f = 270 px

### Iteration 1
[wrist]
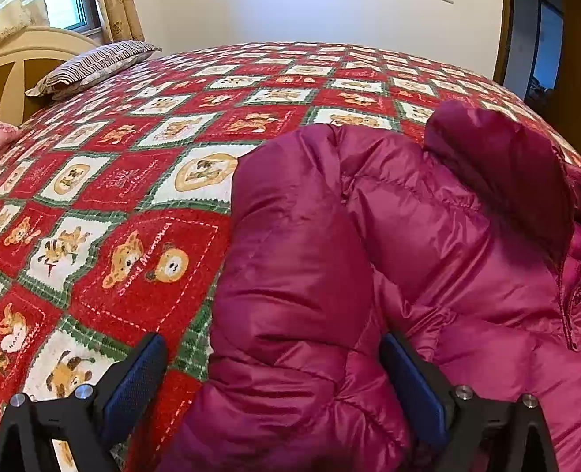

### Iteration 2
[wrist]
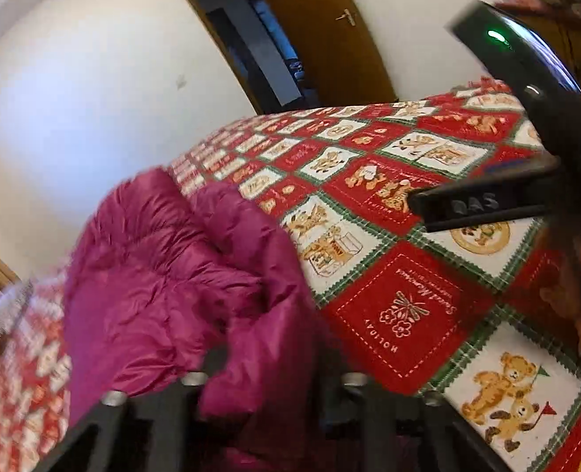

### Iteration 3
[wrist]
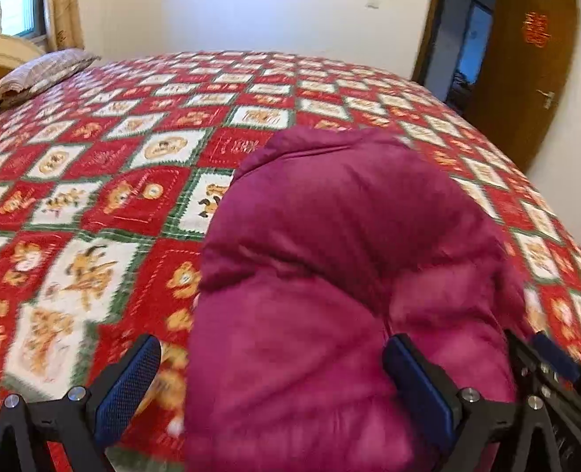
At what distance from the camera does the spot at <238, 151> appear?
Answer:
28.4 centimetres
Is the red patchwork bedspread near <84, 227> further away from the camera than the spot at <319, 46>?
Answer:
no
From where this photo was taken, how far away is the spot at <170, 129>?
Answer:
32.0 centimetres
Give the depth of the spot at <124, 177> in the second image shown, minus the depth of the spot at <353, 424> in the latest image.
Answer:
178.3 centimetres
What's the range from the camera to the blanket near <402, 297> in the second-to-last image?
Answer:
18.2 centimetres
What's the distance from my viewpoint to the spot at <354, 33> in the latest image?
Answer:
156.4 centimetres
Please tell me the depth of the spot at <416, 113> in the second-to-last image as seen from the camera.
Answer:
40.1 centimetres
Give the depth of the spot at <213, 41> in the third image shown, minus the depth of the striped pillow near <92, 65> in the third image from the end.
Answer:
80.2 centimetres
